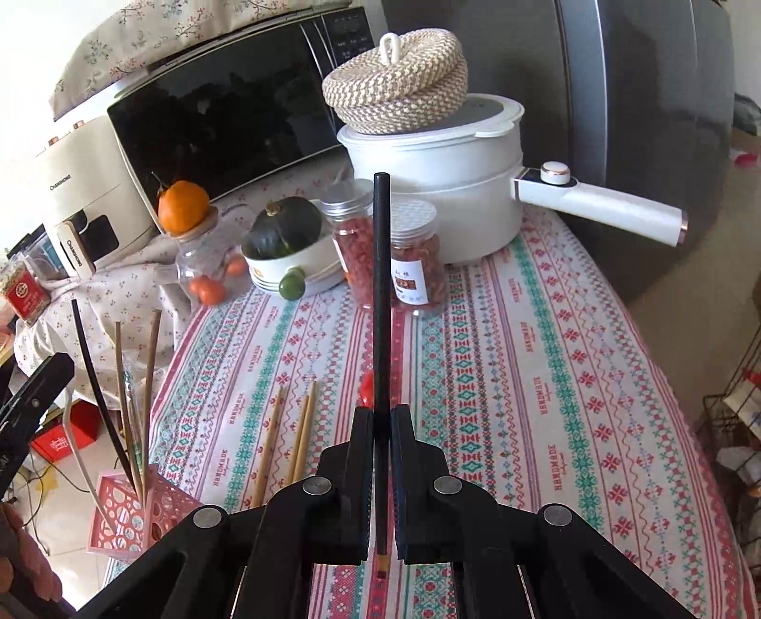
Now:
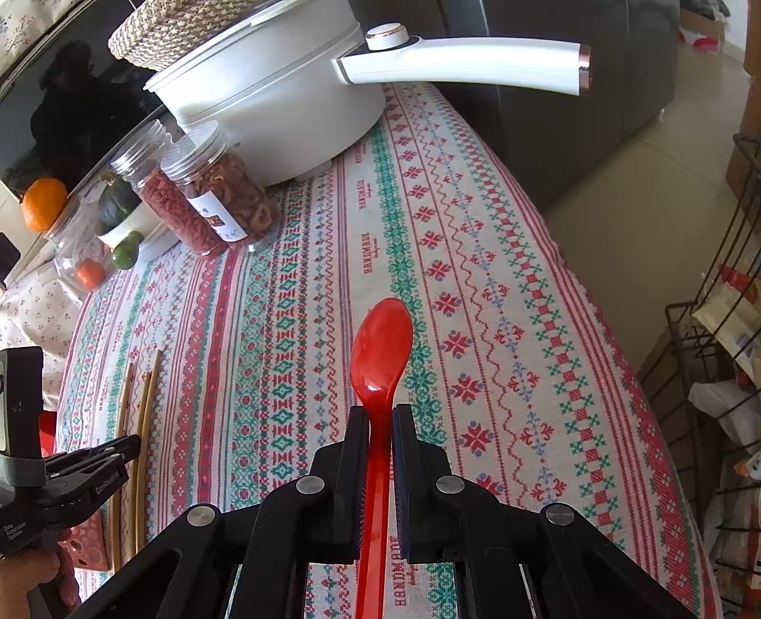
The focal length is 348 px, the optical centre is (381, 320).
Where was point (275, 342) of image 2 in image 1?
[457, 392]
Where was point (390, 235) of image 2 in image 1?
[542, 327]
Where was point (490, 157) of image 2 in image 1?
[603, 279]
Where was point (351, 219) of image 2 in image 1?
[510, 308]
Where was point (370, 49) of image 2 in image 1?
[542, 180]
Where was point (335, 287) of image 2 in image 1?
[505, 358]
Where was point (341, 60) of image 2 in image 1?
[518, 181]
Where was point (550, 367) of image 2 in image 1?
[649, 422]
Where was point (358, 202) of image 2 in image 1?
[513, 296]
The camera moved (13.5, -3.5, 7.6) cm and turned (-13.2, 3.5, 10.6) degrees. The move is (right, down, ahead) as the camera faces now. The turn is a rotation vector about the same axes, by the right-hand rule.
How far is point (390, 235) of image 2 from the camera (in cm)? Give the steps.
Match in image 1: (542, 327)
Lens distortion: too large to triangulate
Depth by eye: about 26.5 cm
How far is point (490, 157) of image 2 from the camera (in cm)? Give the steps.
Match in image 1: (603, 279)
Lens distortion: too large to triangulate
Depth by eye: about 28.1 cm
